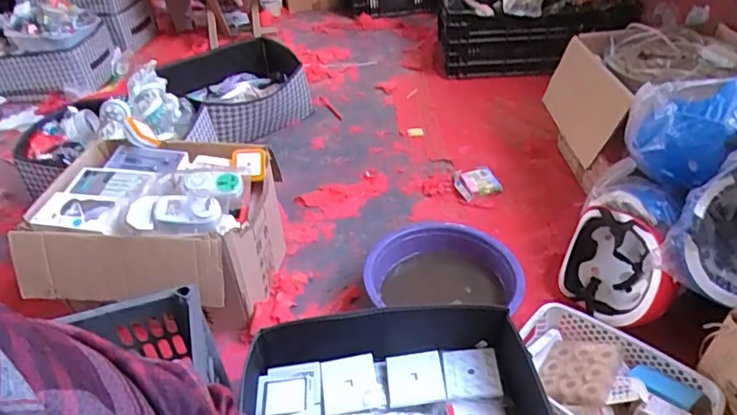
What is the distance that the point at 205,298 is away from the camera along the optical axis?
0.94 m

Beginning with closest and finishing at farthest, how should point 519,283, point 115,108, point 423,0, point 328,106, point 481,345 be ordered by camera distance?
point 481,345 < point 519,283 < point 115,108 < point 328,106 < point 423,0

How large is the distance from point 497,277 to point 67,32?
6.374 ft

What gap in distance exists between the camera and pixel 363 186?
1477 millimetres

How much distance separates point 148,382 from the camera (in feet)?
0.92

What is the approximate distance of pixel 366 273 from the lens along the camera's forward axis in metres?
1.05

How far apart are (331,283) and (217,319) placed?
258 mm

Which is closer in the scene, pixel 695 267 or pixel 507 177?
pixel 695 267

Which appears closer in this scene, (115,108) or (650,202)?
(650,202)

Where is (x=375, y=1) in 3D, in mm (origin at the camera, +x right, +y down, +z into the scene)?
(28, -862, 2271)

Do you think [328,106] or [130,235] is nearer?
[130,235]

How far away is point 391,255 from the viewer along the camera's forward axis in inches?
43.31

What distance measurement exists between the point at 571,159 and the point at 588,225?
0.39 m

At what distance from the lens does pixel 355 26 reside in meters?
2.43

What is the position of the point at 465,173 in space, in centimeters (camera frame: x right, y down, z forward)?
(25.4, -8.8, 141.7)

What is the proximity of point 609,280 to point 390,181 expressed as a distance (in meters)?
0.62

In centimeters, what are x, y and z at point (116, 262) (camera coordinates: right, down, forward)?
(-43.7, 9.6, 94.2)

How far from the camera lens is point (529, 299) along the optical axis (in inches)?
45.80

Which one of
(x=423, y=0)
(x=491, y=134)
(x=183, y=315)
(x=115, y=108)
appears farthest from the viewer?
(x=423, y=0)

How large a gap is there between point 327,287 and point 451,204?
402 mm

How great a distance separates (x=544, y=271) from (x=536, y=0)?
0.91 meters

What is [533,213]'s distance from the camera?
4.366 feet

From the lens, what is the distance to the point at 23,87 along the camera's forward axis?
2.15 meters
